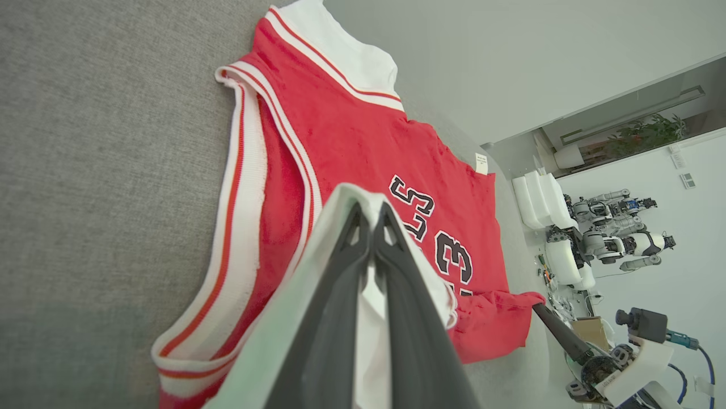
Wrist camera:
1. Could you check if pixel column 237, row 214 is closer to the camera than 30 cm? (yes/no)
Yes
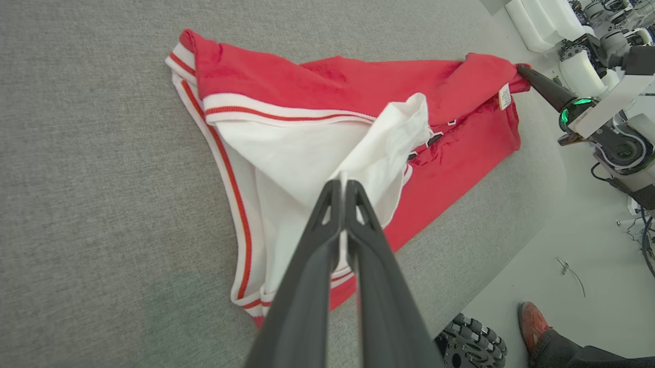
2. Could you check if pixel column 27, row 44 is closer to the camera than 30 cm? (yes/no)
Yes
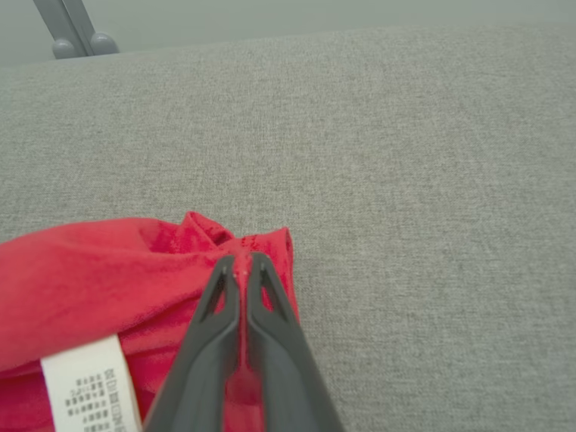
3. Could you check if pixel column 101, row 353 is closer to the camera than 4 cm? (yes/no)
No
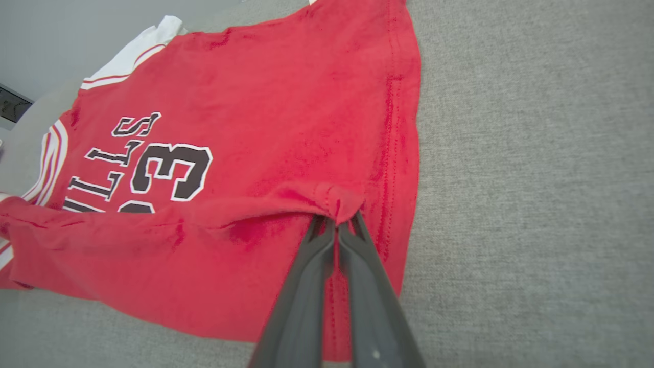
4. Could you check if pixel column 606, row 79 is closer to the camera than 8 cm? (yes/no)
No
